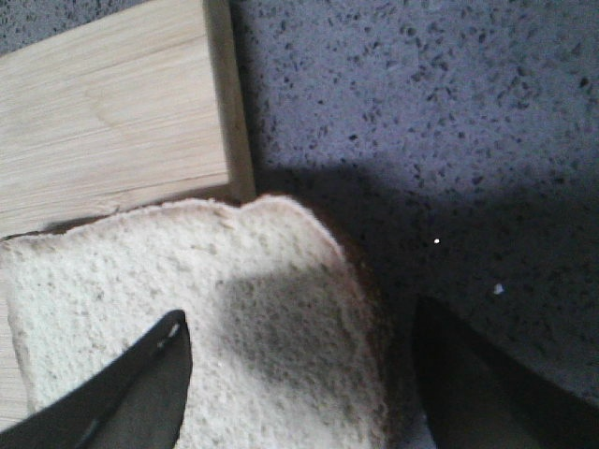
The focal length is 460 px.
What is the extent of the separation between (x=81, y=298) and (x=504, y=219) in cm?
14.2

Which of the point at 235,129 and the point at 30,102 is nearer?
the point at 235,129

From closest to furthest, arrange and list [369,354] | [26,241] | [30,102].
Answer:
[369,354], [26,241], [30,102]

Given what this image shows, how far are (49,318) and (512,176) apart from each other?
0.540 feet

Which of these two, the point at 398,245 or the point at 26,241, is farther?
the point at 26,241

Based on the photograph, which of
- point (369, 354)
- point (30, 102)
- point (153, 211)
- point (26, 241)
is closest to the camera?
point (369, 354)

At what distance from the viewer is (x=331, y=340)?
0.412 feet

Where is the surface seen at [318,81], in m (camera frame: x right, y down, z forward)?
(0.008, -0.045, 0.158)

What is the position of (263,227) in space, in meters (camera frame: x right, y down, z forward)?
(-0.009, 0.004, 0.131)

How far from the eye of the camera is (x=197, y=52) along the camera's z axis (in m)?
0.158

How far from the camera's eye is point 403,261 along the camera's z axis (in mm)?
150

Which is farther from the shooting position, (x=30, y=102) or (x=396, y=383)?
(x=30, y=102)

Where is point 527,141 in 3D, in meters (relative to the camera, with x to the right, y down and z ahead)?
(0.067, -0.021, 0.135)

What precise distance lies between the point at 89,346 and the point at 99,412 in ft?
0.330

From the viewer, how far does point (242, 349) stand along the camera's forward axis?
5.36 inches

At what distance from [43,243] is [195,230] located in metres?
0.067

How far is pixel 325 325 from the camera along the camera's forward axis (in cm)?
12.6

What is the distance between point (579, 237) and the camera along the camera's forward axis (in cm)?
13.0

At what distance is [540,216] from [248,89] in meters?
0.105

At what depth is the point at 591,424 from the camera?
0.063 m

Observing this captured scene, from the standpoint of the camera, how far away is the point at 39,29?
20.9 centimetres

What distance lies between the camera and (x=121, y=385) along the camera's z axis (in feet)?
0.261

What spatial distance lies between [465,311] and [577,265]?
0.109 feet
